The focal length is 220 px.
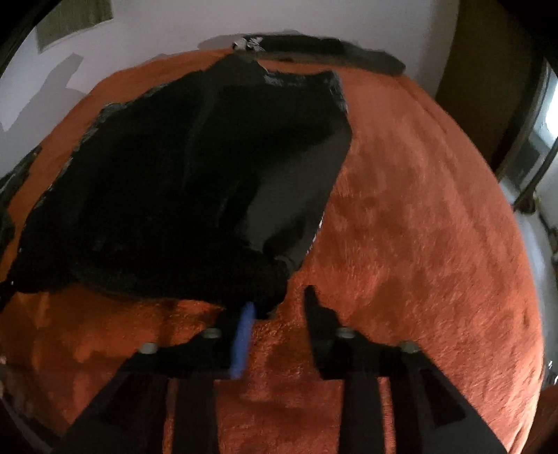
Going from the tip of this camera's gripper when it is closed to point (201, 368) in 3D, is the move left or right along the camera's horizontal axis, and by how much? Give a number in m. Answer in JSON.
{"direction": "left", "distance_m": 0.025}

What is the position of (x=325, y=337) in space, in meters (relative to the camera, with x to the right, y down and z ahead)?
(0.018, 0.038, 0.073)

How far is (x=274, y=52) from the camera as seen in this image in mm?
460

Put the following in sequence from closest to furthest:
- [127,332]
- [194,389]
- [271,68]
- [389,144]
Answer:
[194,389], [127,332], [389,144], [271,68]

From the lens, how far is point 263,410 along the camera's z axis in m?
0.108

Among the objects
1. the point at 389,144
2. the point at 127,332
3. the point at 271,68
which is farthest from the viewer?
the point at 271,68

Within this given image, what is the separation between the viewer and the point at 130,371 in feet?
0.154

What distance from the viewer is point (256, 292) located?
0.108 meters

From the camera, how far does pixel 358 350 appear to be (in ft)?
0.210

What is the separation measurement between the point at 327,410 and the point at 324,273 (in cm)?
10.6

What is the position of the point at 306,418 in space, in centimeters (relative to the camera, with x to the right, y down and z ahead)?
(1.8, 12.1, 10.4)

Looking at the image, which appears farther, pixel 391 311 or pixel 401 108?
pixel 401 108

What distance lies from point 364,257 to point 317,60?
1.875ft

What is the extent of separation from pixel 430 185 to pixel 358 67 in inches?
17.64

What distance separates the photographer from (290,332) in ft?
0.460

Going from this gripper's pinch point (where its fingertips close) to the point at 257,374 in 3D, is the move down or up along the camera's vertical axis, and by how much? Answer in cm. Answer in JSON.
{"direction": "down", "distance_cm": 5.7}

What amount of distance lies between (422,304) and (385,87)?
0.465 meters

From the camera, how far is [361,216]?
0.192 metres

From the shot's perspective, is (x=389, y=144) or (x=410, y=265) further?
(x=389, y=144)

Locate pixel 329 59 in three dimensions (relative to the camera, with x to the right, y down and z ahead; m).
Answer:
(0.149, -0.518, 0.456)

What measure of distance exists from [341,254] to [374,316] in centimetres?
5.8

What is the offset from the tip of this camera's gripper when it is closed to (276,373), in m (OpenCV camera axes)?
(-0.002, 0.056, -0.006)

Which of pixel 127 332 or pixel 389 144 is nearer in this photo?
pixel 127 332

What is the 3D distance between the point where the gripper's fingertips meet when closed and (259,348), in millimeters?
44

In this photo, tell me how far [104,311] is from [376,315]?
0.223 meters

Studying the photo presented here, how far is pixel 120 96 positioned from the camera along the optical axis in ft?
1.314

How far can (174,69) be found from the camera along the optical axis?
47.0cm
